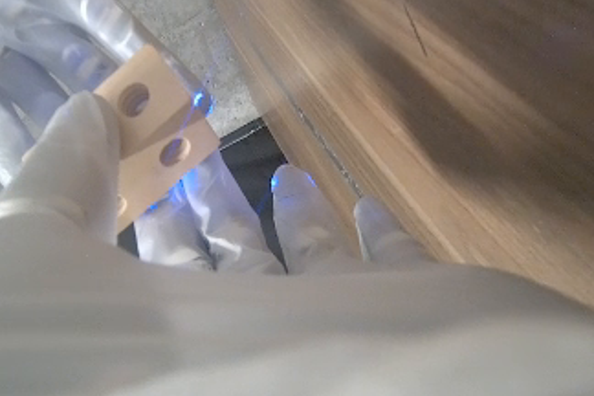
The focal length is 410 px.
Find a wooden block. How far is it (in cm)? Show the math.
Pixel: (153, 169)
Opposite edges: (141, 150), (171, 185)
Size in pixels = √((171 − 141)² + (185 − 150)²) = 46 px
Actual size ≈ 1.7 cm
Depth = focal length × actual size ÷ size in pixels = 410 × 1.7 ÷ 46 = 15.2 cm
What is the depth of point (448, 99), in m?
0.170
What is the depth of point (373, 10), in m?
0.197
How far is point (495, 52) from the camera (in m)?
0.131
